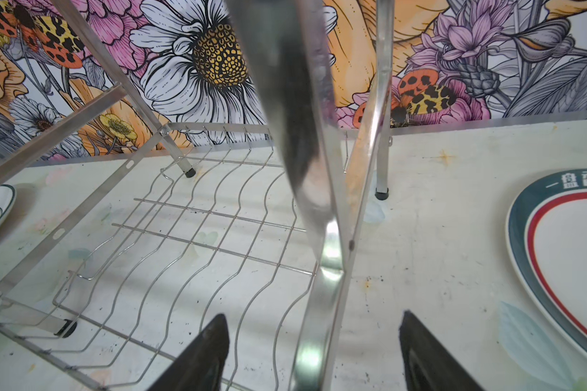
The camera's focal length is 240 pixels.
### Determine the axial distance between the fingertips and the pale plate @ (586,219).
14.0 centimeters

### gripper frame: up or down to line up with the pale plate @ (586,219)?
down

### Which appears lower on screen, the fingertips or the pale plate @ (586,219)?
the fingertips

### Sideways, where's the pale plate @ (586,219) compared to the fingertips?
26.9 centimeters to the right

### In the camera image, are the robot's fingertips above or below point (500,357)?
above

